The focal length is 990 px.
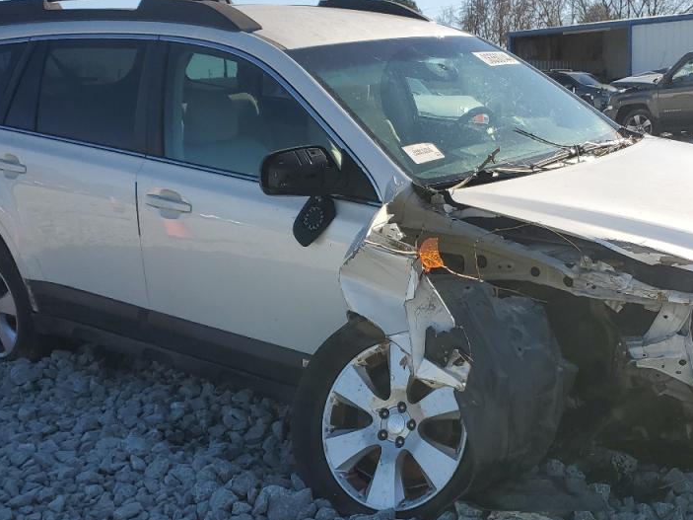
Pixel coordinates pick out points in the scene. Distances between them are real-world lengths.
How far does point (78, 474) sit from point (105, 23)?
7.22 ft

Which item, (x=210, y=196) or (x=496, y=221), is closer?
(x=496, y=221)

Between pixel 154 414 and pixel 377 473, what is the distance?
5.46 ft

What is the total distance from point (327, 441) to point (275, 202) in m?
1.03

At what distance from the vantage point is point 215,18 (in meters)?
4.53

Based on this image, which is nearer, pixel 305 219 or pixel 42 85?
pixel 305 219

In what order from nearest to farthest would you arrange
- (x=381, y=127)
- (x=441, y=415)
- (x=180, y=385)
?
(x=441, y=415) < (x=381, y=127) < (x=180, y=385)

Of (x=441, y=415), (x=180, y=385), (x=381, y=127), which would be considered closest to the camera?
(x=441, y=415)

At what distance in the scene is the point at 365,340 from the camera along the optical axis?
354 centimetres

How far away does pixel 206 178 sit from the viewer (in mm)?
4344

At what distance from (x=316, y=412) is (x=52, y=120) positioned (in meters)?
2.39

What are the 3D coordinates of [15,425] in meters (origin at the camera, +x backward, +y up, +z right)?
(-4.82, -0.79, -1.57)

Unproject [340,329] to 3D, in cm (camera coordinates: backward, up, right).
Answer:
(-367, -26, -2)

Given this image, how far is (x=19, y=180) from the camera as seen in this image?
5.15 metres

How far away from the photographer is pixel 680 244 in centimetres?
326

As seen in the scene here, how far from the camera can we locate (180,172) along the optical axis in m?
4.44

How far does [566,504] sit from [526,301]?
751 mm

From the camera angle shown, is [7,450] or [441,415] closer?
[441,415]

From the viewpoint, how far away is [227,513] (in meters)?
3.78

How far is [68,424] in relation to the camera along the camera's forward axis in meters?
4.79

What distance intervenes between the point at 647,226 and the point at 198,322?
204 centimetres

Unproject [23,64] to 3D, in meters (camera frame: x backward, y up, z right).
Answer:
(-5.40, 1.02, -1.69)

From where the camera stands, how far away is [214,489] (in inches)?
155
